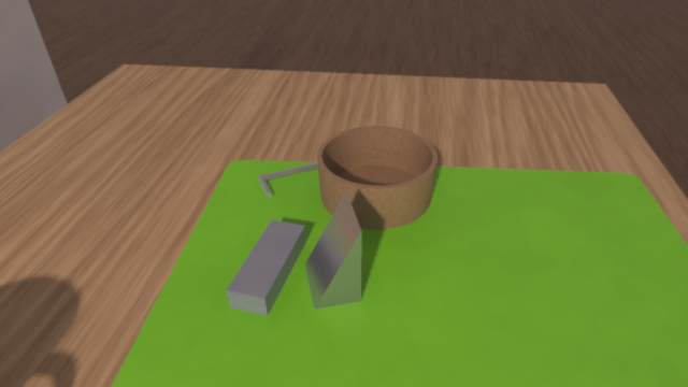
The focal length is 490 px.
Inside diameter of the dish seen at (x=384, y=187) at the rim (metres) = 0.095
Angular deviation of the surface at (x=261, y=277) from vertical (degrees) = 90
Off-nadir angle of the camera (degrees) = 54
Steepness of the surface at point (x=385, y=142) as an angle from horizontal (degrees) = 88
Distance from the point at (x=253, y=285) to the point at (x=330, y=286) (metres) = 0.053
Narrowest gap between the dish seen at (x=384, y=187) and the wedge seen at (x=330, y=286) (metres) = 0.036
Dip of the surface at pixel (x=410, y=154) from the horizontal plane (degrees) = 88
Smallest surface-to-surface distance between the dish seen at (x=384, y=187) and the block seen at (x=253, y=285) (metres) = 0.037
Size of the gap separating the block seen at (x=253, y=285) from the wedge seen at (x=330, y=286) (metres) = 0.008
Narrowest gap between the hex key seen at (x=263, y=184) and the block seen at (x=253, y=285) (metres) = 0.054
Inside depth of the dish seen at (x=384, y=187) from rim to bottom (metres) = 0.041
